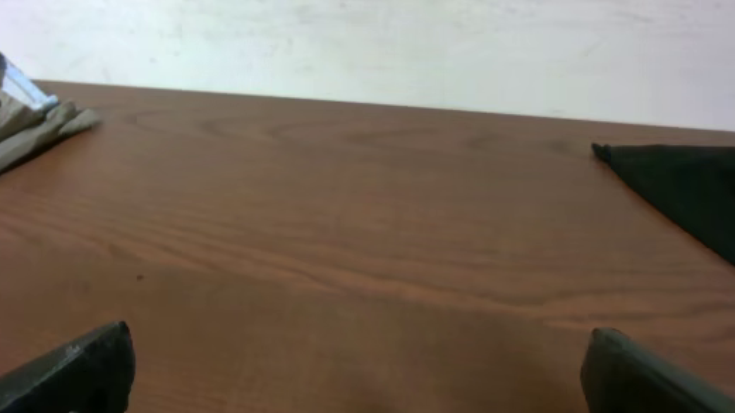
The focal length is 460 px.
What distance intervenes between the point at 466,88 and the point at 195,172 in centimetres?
34.6

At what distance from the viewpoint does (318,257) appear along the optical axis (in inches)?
14.60

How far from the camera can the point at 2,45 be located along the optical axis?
0.696 metres

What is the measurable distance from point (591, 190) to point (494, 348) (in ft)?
0.752

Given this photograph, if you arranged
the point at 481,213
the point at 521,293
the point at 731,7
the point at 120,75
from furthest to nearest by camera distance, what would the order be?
the point at 120,75
the point at 731,7
the point at 481,213
the point at 521,293

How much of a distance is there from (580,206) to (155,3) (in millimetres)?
586

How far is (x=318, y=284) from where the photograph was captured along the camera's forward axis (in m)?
0.345

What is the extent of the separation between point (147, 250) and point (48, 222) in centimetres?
11.4

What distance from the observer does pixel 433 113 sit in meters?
0.598

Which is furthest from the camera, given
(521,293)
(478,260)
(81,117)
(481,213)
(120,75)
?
(120,75)

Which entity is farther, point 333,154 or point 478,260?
point 333,154

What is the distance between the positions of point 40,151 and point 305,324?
423 millimetres

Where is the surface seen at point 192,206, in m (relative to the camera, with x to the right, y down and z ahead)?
(-0.165, 0.000, 0.429)

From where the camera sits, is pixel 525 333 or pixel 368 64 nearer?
pixel 525 333

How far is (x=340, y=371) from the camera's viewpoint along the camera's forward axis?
0.934 feet

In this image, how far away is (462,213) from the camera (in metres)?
0.418

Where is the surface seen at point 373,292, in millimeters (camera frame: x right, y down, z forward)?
(4, 63, 338)

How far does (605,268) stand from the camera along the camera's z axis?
360 millimetres

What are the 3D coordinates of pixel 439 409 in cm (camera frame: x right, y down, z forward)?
(4.1, 11.6, 26.4)

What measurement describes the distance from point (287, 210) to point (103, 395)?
0.340 m

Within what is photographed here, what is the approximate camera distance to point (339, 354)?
0.294m

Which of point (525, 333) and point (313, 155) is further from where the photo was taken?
point (313, 155)

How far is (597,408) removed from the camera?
0.092m
